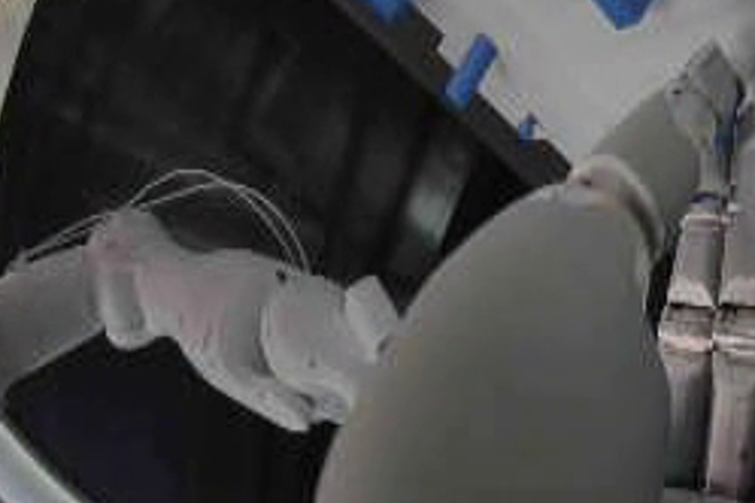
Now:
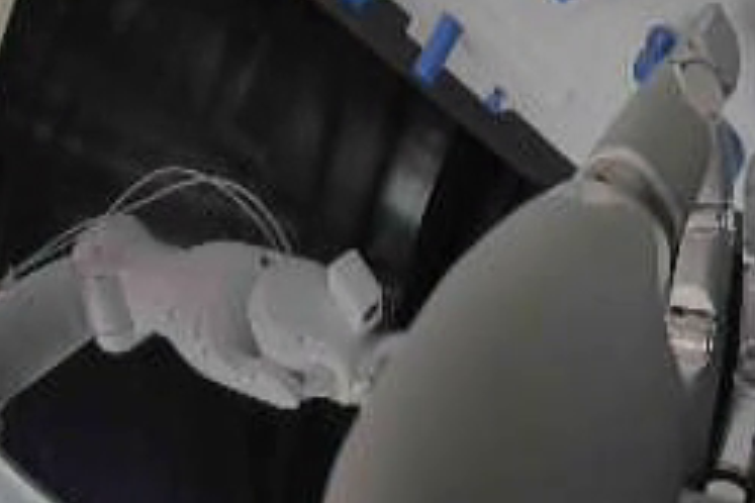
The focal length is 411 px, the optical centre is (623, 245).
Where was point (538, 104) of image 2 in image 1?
[577, 137]
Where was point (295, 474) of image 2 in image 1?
[303, 482]
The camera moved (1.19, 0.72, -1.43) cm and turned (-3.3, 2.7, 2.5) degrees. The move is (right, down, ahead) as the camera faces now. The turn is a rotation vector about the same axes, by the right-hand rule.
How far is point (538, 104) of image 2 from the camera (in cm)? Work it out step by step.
Match in image 1: (577, 137)
Lens distortion: too large to triangulate
Depth by eye: about 30.8 cm
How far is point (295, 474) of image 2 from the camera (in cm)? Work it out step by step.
Match in image 1: (303, 482)
Lens distortion: too large to triangulate
Depth by eye: about 109.6 cm
